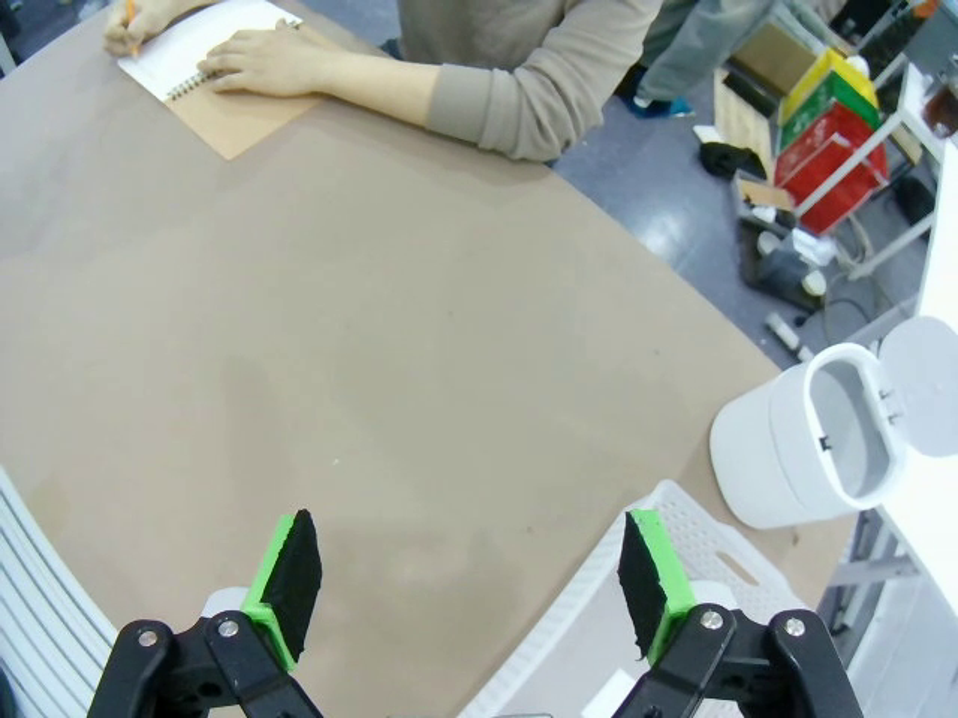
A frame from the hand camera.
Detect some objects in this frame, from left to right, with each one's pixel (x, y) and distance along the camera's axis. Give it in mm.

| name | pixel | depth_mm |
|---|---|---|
| spiral notebook | [231, 124] | 492 |
| white plastic basket | [584, 642] | 394 |
| cardboard box | [773, 56] | 1959 |
| yellow box | [830, 62] | 1699 |
| white trash bin | [831, 434] | 441 |
| green box | [833, 89] | 1596 |
| red box | [834, 136] | 1517 |

